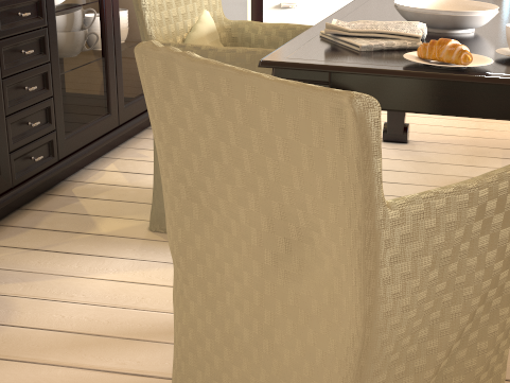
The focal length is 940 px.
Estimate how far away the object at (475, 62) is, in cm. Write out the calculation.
Edge pixels: (403, 58), (494, 61)
Physical size ≈ 19.5 cm
Size in the image = √((494 - 403)² + (61 - 58)²) = 91 px
Distance = focal length · physical size / size in the image = 940 · 19.5 / 91 = 201.4 cm
